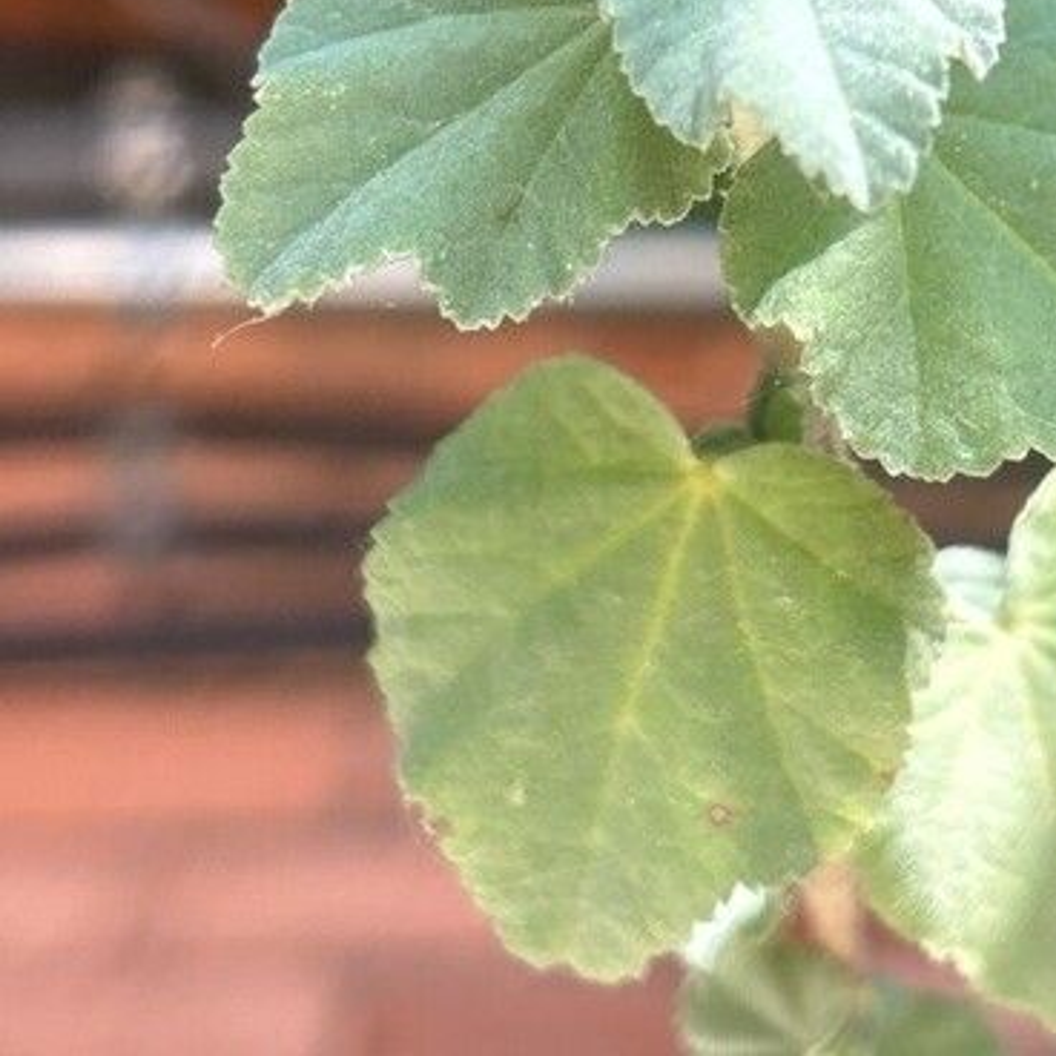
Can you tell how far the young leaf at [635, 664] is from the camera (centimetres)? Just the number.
37.3
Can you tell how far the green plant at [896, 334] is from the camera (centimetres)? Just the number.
34.3
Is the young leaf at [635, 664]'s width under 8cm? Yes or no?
yes
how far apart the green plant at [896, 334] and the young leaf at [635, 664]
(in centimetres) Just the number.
5.5
